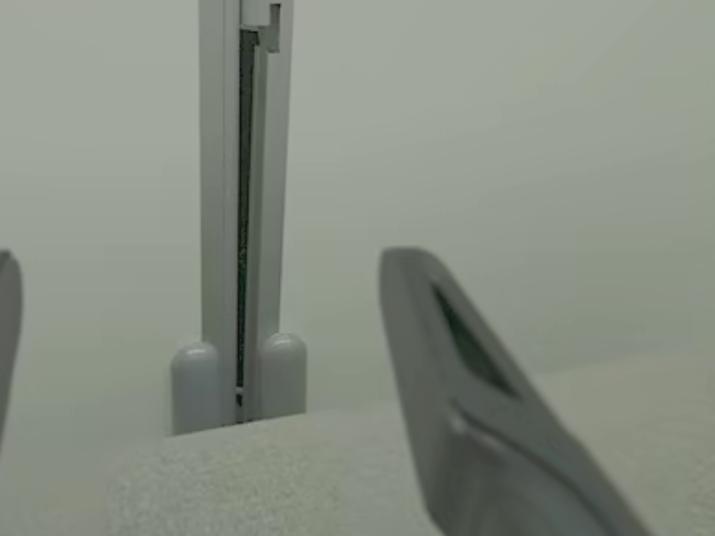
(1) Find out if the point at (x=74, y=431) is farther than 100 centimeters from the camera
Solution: nope
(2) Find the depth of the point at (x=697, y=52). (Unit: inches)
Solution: roughly 31.3 inches
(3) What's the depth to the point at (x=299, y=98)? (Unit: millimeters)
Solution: roughly 673 millimeters
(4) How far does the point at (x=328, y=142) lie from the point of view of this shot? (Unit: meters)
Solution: roughly 0.697 meters
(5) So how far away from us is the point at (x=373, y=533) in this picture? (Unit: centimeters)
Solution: roughly 32.9 centimeters
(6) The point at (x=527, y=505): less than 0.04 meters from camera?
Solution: nope
